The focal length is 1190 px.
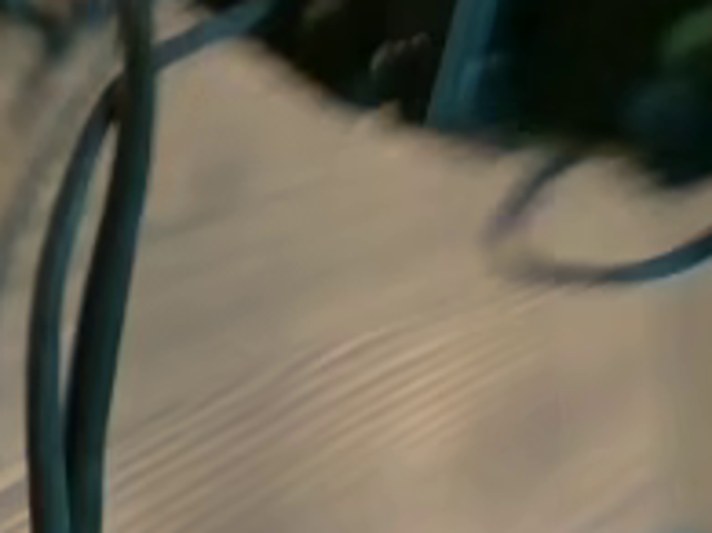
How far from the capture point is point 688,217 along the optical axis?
1038 millimetres

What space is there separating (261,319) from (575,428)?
37.5 centimetres

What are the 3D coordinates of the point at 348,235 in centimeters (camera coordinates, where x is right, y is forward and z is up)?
(-0.7, 68.3, 1.7)

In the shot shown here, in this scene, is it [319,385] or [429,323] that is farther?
[429,323]

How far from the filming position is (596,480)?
0.96 m

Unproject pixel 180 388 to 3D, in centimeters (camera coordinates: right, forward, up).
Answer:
(-8.6, 57.6, -6.0)

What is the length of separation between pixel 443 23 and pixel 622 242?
2.336ft

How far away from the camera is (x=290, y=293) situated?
0.64 m

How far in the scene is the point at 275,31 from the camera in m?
0.30

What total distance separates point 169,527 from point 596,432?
461 mm

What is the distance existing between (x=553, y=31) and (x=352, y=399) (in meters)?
0.43

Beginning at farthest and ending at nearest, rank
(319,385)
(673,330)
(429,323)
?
(673,330), (429,323), (319,385)

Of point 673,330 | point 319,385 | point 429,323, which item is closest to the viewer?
point 319,385

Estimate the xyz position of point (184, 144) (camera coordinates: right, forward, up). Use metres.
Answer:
(-0.083, 0.570, 0.059)

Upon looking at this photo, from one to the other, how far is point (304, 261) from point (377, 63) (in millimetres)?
369

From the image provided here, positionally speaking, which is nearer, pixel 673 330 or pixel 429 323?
pixel 429 323

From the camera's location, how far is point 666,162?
0.29 m

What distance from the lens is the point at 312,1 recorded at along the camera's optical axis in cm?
29.7

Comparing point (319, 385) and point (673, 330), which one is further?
point (673, 330)

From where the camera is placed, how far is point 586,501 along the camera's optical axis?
0.95 m

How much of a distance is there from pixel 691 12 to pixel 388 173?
438 millimetres

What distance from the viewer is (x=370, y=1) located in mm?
289

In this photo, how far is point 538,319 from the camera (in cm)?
86.7
